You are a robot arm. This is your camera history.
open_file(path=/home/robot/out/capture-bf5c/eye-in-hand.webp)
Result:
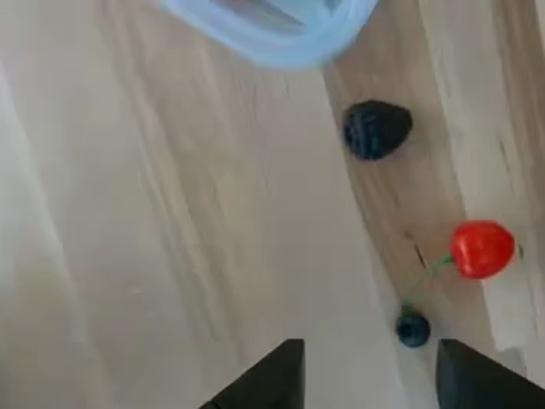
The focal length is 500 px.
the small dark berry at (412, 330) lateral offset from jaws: Right 0.022 m.
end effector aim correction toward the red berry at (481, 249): Right 0.046 m, up 0.001 m.
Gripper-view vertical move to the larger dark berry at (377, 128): Up.
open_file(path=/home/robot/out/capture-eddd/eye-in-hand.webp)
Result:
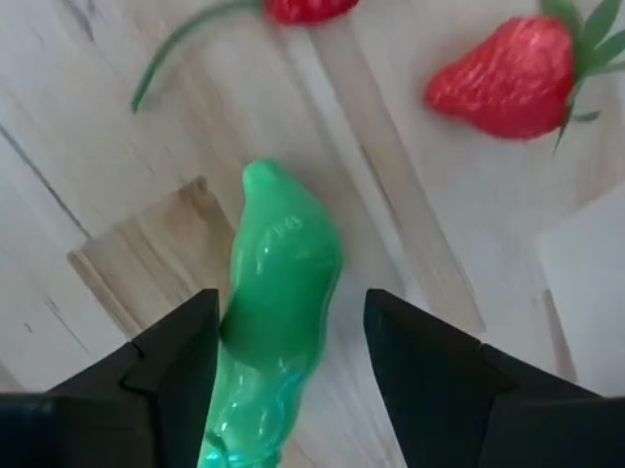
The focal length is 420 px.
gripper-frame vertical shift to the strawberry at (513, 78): Up 0.057 m.
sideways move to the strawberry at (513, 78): Right 0.054 m.
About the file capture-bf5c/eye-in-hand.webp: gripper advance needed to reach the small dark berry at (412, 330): 0.092 m.
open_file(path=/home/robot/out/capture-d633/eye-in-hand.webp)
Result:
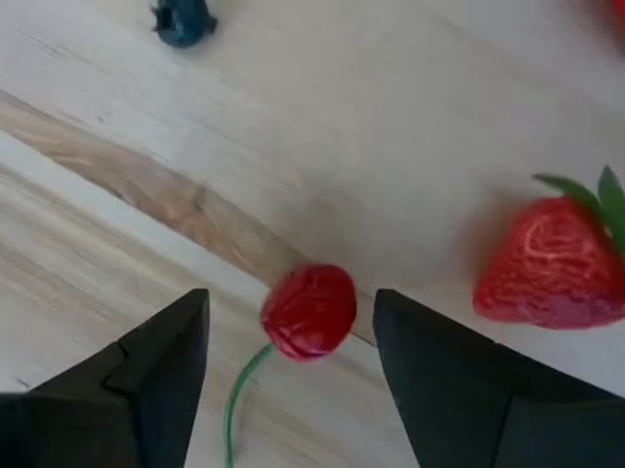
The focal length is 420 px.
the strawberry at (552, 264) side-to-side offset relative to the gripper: Right 0.054 m.
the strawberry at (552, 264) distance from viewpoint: 0.092 m.
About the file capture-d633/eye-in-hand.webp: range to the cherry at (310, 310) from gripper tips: 0.007 m.
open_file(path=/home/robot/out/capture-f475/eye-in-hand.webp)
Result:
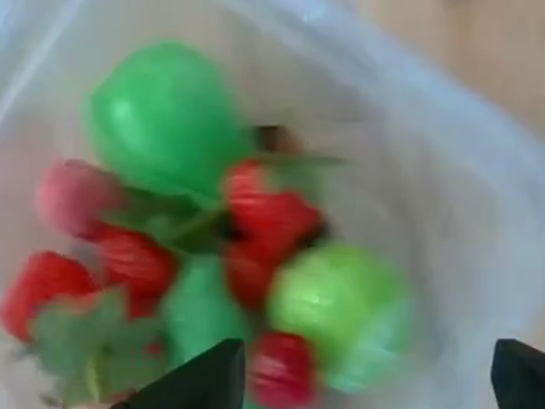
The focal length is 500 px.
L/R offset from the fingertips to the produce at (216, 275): Left 0.049 m.
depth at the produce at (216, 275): 0.162 m.
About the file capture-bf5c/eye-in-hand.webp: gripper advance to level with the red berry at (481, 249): 0.088 m.
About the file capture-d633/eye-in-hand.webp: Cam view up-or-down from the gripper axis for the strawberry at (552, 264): Up.
